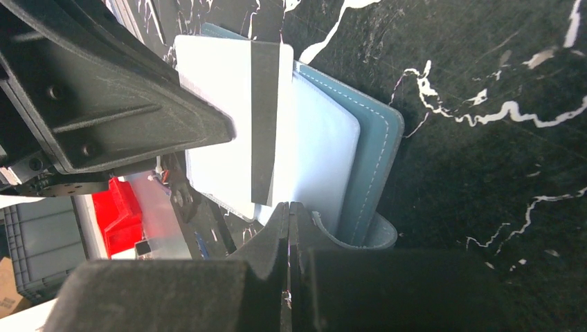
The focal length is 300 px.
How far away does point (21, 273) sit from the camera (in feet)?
5.593

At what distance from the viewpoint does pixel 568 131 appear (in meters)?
0.067

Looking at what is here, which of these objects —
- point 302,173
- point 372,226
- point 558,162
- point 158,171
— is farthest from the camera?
point 158,171

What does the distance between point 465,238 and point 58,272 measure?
7.549 ft

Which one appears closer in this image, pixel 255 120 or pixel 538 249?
pixel 538 249

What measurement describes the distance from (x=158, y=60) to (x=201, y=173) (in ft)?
0.211

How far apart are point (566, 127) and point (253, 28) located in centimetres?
14.1

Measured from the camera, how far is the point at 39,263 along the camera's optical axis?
1.755 meters

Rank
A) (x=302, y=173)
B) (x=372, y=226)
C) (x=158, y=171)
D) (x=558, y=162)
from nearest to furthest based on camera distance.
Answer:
(x=558, y=162) → (x=372, y=226) → (x=302, y=173) → (x=158, y=171)

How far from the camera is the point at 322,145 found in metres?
0.122

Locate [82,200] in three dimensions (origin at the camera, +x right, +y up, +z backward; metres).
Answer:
(-1.440, -0.216, -2.018)

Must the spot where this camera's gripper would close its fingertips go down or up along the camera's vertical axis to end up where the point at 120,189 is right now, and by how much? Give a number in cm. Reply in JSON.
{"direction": "down", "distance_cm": 2.9}

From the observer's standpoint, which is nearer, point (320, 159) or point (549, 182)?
point (549, 182)

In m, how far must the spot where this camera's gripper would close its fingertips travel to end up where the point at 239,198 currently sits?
0.033

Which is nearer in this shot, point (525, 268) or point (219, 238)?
point (525, 268)

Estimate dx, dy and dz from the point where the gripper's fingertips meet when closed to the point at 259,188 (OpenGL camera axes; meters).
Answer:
(-0.011, 0.007, -0.015)

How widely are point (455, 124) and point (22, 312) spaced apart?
2.508m

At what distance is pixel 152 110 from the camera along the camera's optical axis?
0.143 meters

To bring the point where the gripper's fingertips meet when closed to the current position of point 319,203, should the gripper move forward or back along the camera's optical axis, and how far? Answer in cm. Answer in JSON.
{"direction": "back", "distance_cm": 1.9}

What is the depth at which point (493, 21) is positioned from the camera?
0.074 m

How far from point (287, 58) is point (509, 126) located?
88mm

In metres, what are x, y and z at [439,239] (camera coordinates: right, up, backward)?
(0.048, -0.023, -0.099)

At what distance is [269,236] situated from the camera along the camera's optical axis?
96 mm

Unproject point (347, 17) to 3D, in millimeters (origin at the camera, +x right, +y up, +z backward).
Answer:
(19, 55, -109)

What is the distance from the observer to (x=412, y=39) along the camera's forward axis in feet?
0.299

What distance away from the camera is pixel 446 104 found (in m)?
0.087

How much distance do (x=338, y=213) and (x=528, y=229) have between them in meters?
0.061
